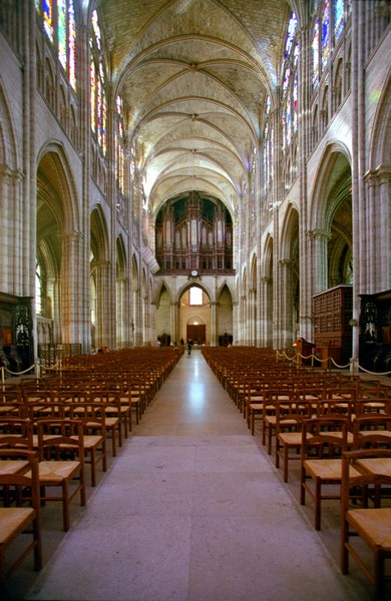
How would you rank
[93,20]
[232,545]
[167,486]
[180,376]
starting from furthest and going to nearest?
[93,20] → [180,376] → [167,486] → [232,545]

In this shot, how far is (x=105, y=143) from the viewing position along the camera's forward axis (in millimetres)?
25094

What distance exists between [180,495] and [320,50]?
19596 mm

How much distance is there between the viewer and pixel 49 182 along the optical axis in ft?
63.1

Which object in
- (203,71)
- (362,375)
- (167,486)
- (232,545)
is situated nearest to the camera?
(232,545)

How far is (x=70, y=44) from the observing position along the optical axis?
1825cm

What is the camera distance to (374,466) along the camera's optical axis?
10.8 feet

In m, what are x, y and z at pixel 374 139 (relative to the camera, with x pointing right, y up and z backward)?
(5.33, 4.79, -12.11)

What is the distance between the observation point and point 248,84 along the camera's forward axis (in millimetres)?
29500

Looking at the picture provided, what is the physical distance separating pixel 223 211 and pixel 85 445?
1940 inches

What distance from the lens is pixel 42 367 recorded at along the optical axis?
12.7 m

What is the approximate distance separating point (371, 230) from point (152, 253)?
3310 centimetres

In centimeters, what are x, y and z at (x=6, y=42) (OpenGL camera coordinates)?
(-543, 742, -1169)

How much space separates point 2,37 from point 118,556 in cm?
1355

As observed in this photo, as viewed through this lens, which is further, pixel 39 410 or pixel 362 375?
pixel 362 375

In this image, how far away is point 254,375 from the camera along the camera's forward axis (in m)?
9.01

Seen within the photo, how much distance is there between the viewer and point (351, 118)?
13609 millimetres

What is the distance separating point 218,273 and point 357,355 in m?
38.2

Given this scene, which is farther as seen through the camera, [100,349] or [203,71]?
[203,71]

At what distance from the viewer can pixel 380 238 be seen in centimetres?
1210

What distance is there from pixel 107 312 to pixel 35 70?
14.4 metres

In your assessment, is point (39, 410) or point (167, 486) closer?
point (167, 486)

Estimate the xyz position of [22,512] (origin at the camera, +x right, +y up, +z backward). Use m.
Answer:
(-1.12, -1.37, -2.62)
